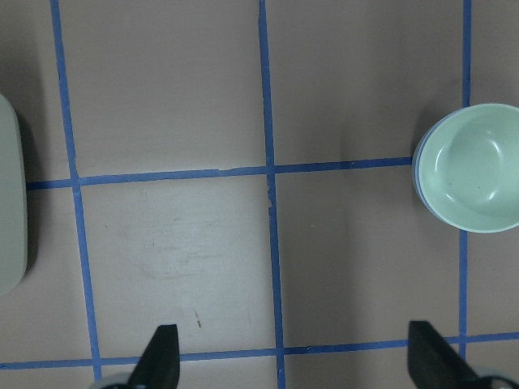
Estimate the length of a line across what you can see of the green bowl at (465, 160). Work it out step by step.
Real size ≈ 13.4 cm
Edges: (465, 108), (465, 229)
Apparent size = 229 − 108 = 121 px
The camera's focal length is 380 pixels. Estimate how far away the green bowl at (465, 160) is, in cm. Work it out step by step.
Depth = focal length × real size ÷ apparent size = 380 × 13.4 ÷ 121 = 42.1 cm
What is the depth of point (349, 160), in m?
0.465
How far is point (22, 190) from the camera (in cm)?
44.3
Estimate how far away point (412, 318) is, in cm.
49.1
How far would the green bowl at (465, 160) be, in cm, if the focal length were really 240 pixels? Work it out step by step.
Depth = focal length × real size ÷ apparent size = 240 × 13.4 ÷ 121 = 26.6 cm
